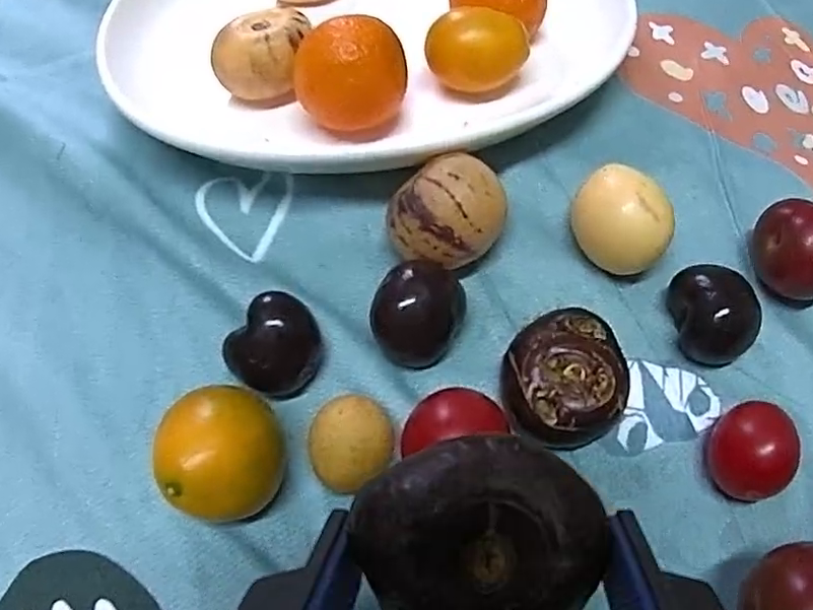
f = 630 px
Starting your eye at the yellow fruit at column 216, row 446 in the image and moving it to the tan round fruit at column 448, row 212, does your gaze move right or left?
right
Seen from the camera, does reaching the yellow fruit at column 216, row 446 from its left put the hand between the tan round fruit at column 448, row 212 and the yellow fruit at column 216, row 446?
no
In a top-to-bottom list of what's in the photo, would the yellow fruit at column 216, row 446 be placed ahead of the tan round fruit at column 448, row 212?
no
